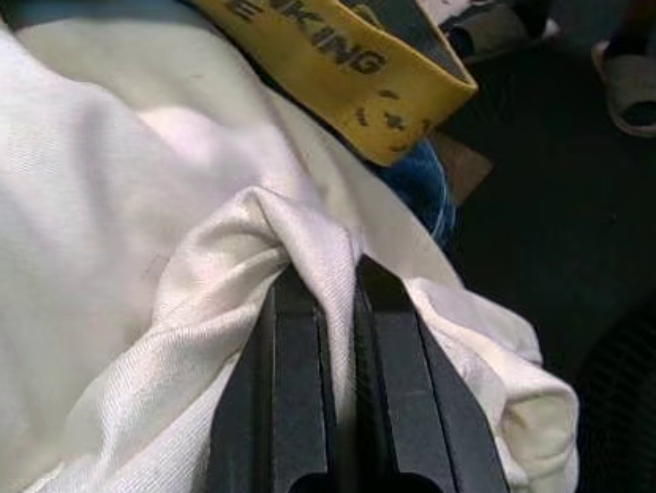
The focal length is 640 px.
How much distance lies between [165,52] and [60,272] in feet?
0.250

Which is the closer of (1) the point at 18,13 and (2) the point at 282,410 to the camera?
(2) the point at 282,410

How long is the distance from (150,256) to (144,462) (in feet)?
0.143

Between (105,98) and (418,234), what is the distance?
94 millimetres

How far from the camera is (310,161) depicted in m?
0.167

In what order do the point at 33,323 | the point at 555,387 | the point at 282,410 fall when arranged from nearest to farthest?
the point at 282,410
the point at 33,323
the point at 555,387

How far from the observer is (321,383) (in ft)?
0.257

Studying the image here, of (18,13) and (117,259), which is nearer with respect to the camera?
(117,259)

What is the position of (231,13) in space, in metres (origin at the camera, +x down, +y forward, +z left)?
(-0.058, 0.155, 0.024)

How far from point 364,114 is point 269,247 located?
0.075 metres

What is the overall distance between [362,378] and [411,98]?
98 millimetres

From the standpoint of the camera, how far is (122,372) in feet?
0.280

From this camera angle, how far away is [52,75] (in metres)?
0.119

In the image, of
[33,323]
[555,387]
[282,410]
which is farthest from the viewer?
[555,387]

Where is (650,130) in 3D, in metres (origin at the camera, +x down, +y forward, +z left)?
(-0.187, 1.067, -0.512)

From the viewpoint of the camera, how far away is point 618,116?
3.529ft

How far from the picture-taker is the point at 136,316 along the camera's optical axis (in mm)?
108

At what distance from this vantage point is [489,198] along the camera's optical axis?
98.4cm

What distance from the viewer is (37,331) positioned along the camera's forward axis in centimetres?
9.8

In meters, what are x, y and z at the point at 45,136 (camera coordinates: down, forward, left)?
(-0.020, 0.110, 0.051)

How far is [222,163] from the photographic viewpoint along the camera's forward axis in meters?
0.132

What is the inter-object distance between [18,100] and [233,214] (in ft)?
0.153
